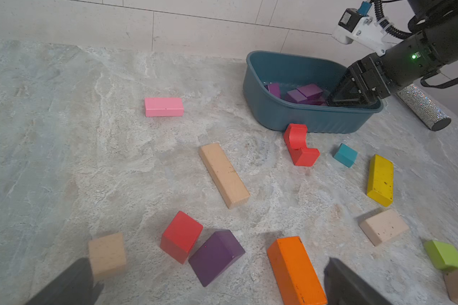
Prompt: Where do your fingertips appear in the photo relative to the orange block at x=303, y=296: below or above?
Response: Above

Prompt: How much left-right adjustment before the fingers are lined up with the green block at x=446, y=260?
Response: Right 28.2cm

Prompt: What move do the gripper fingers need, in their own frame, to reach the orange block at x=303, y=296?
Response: Right 8.3cm; down 14.0cm; forward 6.5cm

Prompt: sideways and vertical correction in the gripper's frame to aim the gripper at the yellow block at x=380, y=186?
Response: Right 24.6cm; down 14.6cm

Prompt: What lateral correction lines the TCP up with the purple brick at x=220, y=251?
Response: Right 0.8cm

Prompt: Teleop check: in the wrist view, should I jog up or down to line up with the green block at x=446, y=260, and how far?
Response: Down 17.9cm

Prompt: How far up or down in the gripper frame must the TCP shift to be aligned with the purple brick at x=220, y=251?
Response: Down 11.7cm

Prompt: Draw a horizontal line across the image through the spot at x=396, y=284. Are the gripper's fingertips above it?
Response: Yes

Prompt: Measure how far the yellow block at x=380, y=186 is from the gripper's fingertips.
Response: Around 35.6cm

